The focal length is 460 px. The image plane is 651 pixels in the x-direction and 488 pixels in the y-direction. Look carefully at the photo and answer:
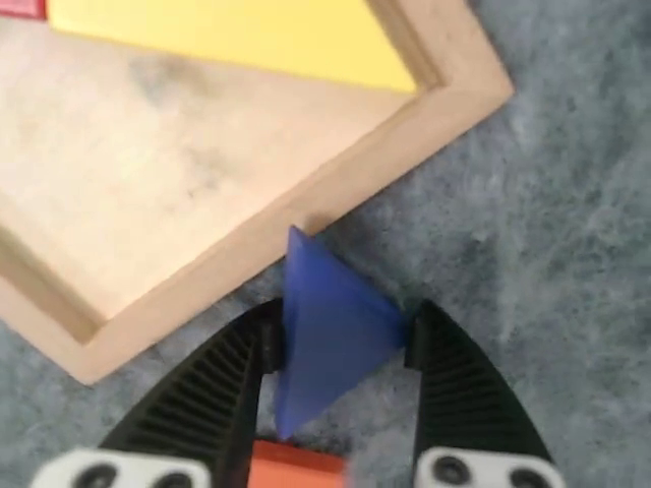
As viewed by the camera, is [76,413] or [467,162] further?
[76,413]

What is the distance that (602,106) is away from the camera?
0.105 m

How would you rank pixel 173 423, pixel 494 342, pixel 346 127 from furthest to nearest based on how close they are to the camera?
1. pixel 494 342
2. pixel 346 127
3. pixel 173 423

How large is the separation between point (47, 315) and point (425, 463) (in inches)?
3.93

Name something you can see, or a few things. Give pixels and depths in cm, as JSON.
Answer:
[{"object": "blue triangle", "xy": [317, 290], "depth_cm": 11.1}]

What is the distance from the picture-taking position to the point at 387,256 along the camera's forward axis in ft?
0.393

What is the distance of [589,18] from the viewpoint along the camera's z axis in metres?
0.098

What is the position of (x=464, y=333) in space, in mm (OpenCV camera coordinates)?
(34, 22, 110)

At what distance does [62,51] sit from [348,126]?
0.209ft

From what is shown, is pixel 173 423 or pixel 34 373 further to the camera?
pixel 34 373

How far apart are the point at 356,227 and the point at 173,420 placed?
0.060m

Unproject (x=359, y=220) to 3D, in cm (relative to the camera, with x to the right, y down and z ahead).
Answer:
(1.0, -0.5, 11.6)

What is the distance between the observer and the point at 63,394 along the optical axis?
0.137m

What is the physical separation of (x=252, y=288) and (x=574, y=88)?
0.296ft

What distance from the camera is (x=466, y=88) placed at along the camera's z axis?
9.8 centimetres

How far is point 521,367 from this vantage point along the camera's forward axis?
0.135 m

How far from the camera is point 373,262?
0.120m

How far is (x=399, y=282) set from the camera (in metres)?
0.123
